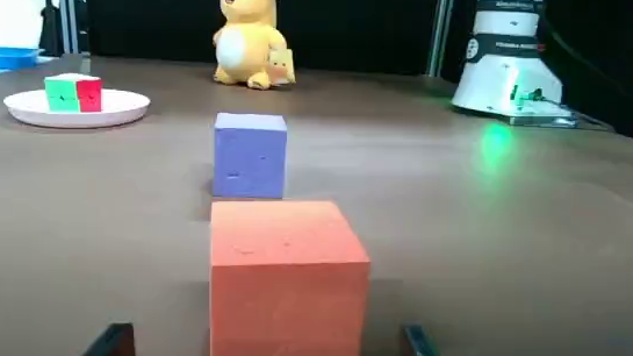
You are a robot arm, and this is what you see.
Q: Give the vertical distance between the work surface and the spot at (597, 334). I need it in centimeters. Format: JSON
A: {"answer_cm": 0.0}
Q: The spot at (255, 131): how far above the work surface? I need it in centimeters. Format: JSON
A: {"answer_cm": 5.9}
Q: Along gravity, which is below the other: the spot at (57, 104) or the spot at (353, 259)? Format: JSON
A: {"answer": "spot at (57, 104)"}
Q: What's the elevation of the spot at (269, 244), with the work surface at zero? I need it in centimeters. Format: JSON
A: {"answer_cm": 6.2}
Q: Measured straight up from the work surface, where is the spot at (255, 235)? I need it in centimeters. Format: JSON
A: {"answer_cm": 6.2}
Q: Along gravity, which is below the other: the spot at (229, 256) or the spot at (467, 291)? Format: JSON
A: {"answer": "spot at (467, 291)"}
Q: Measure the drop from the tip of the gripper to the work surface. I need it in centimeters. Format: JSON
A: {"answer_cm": 4.5}
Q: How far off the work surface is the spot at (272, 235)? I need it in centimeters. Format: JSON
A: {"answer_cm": 6.2}
